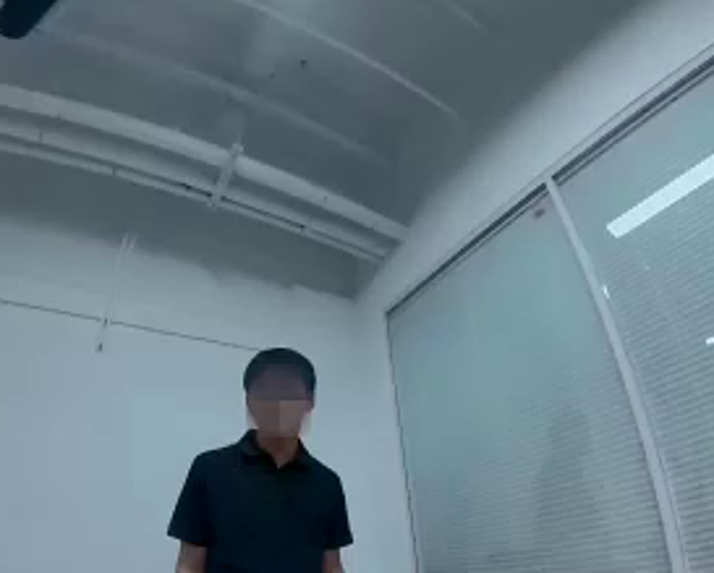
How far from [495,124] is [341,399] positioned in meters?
1.606

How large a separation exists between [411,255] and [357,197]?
39.03 inches

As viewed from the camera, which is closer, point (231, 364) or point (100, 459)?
point (100, 459)

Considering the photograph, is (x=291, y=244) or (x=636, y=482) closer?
(x=636, y=482)

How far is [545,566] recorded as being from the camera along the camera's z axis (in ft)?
3.186

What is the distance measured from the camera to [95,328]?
1.629m

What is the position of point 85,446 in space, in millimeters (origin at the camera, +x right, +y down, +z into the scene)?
(-1094, 569, 1320)

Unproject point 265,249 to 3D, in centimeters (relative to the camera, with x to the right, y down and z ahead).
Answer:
(-55.0, -22.9, 242.5)

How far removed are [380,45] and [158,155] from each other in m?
1.379

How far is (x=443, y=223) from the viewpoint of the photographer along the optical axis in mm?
2007

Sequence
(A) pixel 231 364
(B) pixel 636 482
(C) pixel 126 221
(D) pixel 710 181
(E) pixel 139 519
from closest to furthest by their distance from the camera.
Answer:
(B) pixel 636 482
(D) pixel 710 181
(E) pixel 139 519
(A) pixel 231 364
(C) pixel 126 221

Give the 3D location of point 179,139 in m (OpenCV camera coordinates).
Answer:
(-0.781, -0.671, 1.726)

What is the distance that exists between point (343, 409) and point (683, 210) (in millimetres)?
1728

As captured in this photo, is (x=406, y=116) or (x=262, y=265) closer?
(x=262, y=265)

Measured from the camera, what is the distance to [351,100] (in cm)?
262.7

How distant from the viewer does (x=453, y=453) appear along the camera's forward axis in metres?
1.484

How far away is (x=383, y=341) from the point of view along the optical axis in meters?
2.156

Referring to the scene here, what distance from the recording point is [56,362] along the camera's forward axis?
1455mm

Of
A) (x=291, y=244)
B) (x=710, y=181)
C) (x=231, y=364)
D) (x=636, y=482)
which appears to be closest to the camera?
(x=636, y=482)

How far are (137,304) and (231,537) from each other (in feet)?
4.420

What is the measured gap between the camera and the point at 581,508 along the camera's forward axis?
0.958 metres

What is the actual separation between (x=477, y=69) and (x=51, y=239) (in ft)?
7.837

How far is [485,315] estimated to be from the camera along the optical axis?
1.593m
